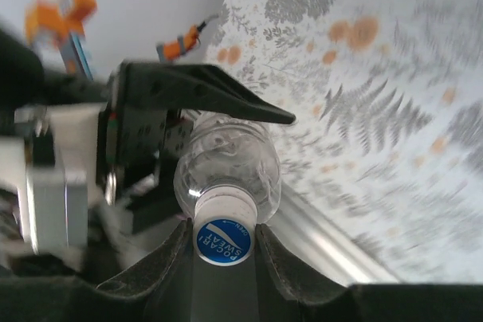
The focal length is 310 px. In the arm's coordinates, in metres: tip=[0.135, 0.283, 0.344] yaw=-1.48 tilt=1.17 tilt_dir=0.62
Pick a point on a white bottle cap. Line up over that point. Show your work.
White bottle cap: at (226, 211)
Going straight down, the gripper lands at: (225, 227)
Offset right in the image ≈ 0.016 m
Offset up in the image ≈ 0.008 m
Image right, in the arm's axes = (cos(yaw), sin(yaw)) = (cos(-1.48), sin(-1.48)) = (0.091, -0.996)
Image up, in the arm's axes = (-sin(yaw), cos(yaw)) = (0.996, 0.091)
Move = offset right × image right + offset up × image up = 0.016 × (0.091, -0.996) + 0.008 × (0.996, 0.091) = (0.009, -0.015) m
Goal = tip + move = (0.135, 0.283) + (0.009, -0.015) = (0.144, 0.268) m
Distance to move = √(0.009² + (-0.015)²) = 0.017 m
Already lined up (within 0.02 m)? 0.017 < 0.02, so yes
